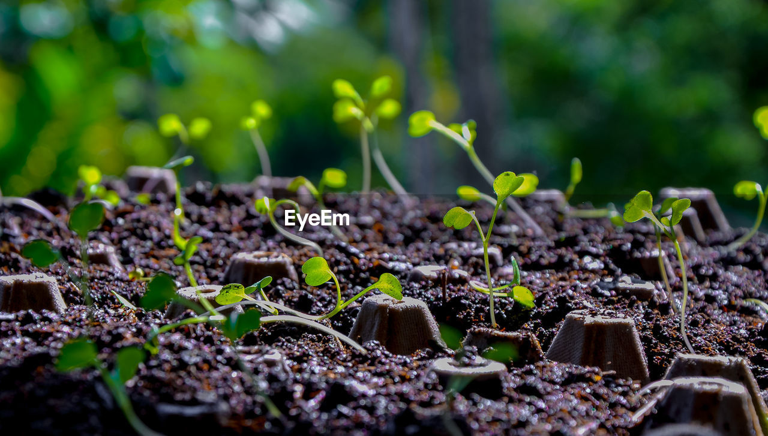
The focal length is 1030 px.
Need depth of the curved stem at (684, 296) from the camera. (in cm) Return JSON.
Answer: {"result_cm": 29}
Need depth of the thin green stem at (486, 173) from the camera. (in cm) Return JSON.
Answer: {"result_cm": 41}
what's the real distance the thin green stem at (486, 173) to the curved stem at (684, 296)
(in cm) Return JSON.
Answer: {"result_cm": 13}
